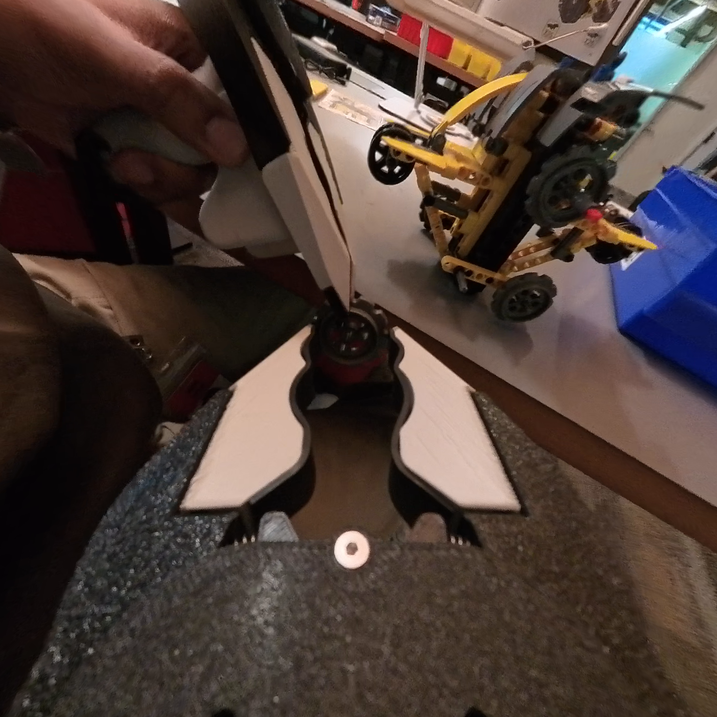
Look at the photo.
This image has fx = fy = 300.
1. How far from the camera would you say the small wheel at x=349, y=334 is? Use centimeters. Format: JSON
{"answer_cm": 14.8}
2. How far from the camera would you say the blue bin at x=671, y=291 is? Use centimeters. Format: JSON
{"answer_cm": 22.7}
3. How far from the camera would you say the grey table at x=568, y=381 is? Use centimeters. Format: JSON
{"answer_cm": 20.3}
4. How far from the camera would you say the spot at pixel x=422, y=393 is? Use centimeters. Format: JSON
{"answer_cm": 9.3}
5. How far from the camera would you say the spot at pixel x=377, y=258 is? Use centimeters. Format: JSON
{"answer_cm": 22.6}
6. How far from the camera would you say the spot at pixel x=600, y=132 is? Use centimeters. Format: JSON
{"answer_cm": 16.6}
